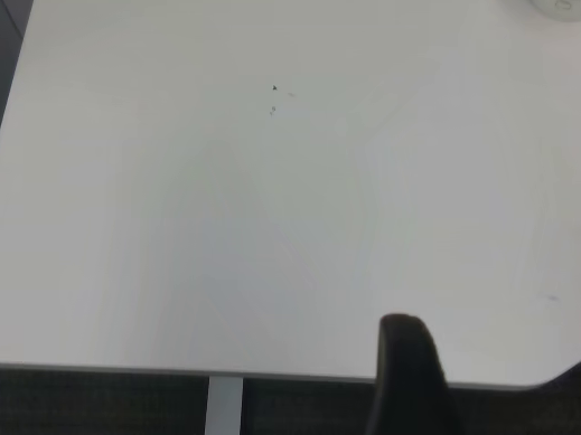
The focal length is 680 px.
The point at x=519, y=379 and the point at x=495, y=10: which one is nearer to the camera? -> point at x=519, y=379
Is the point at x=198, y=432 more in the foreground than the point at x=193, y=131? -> Nope
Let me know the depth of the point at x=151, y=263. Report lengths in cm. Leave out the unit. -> 51.5
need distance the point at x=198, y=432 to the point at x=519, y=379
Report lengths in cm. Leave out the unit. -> 96.8
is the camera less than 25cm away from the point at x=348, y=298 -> Nope
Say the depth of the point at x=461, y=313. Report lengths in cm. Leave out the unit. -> 49.3
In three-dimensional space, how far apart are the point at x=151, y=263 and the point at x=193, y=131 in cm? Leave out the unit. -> 11.9
